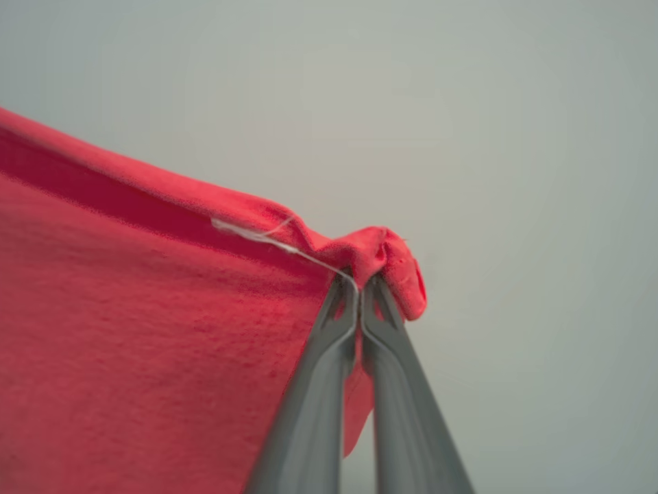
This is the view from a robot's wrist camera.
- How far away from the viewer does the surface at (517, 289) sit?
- 38.3 cm.
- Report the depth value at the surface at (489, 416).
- 44.2 cm.
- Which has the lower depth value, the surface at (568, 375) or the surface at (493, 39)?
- The surface at (493, 39).
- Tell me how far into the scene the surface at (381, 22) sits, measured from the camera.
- 35.2 cm.
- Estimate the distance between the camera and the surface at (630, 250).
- 31.1 cm.
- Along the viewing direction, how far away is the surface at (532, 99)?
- 33.0 cm.
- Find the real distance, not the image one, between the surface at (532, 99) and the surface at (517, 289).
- 20.9 cm.
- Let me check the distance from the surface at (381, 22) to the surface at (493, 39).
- 11.8 cm.
